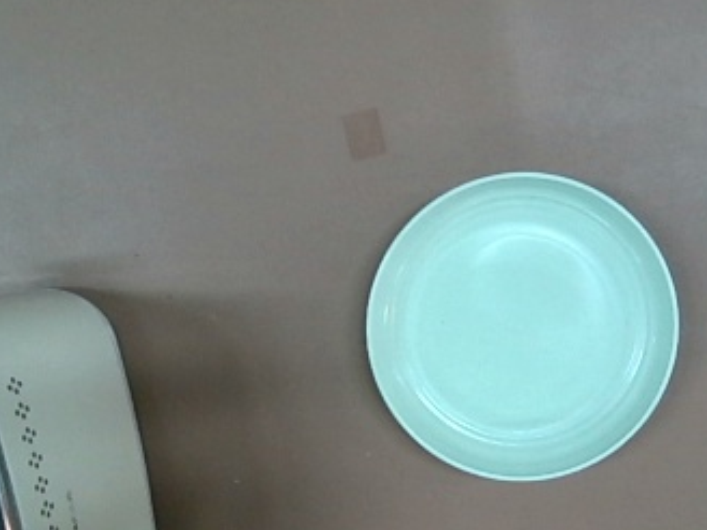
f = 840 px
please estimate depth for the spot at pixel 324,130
557 millimeters
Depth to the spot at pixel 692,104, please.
529 millimeters
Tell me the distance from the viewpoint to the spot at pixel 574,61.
536 millimeters
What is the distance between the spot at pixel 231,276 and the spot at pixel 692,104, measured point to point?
322 millimeters
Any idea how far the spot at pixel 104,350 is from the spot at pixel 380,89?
243 millimeters
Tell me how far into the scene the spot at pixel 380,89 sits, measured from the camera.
552 millimeters
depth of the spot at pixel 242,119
563 millimeters
